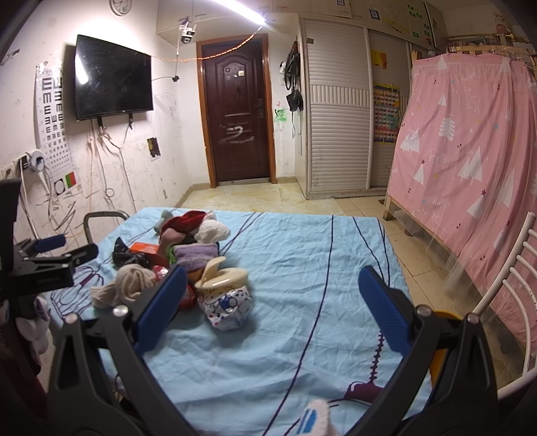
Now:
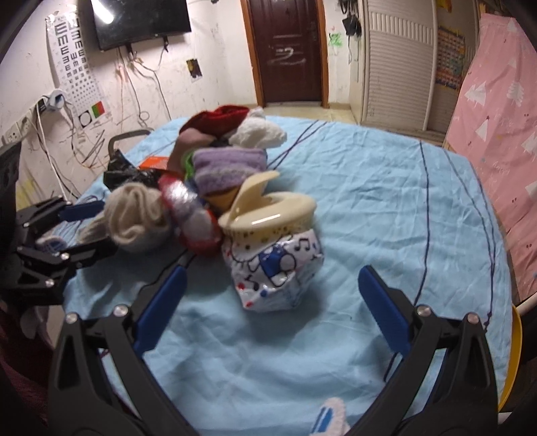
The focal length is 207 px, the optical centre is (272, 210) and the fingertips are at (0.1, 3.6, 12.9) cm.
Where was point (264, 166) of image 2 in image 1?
[216, 253]
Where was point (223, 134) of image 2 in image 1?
[190, 231]
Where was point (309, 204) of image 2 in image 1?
[244, 274]
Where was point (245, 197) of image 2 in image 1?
[208, 272]
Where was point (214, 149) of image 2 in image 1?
[187, 245]
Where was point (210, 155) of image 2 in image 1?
[184, 250]
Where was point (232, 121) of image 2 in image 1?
[195, 222]
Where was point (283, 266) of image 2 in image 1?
[231, 304]
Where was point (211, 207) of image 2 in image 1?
[189, 278]
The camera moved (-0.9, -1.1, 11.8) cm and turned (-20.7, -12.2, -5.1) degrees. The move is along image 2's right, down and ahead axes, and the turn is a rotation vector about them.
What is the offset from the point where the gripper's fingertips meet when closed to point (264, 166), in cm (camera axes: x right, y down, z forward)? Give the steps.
Same point in image 1: (216, 253)
Lens distortion: small
Without the rotation = (216, 253) rotated by (20.7, 12.2, 5.1) degrees = (262, 174)
Shift in y = 174 - 166 = 8 px, too small to triangulate
Depth ≈ 14.2 cm
Right of the camera = (x - centre x) * depth / focal length = (264 - 272) * 14.2 / 207 = -0.5 cm
Down from the camera = (y - centre y) * depth / focal length = (166 - 210) * 14.2 / 207 = -3.0 cm
Offset = (right, down, depth) - fingertips = (-0.5, -3.0, 14.2) - (0.1, 3.6, 12.9) = (-0.6, -6.6, 1.3) cm
Would closing now pinch that exact spot? no
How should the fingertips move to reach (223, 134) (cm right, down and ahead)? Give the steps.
Same point in image 1: (190, 231)
Lens distortion: too large to triangulate
Depth ≈ 18.6 cm
Right of the camera ≈ -4.7 cm
Down from the camera ≈ -7.4 cm
Offset = (right, down, depth) - fingertips = (-4.7, -7.4, 18.6) - (0.1, 3.6, 12.9) = (-4.8, -11.0, 5.7) cm
Would closing now pinch that exact spot? no
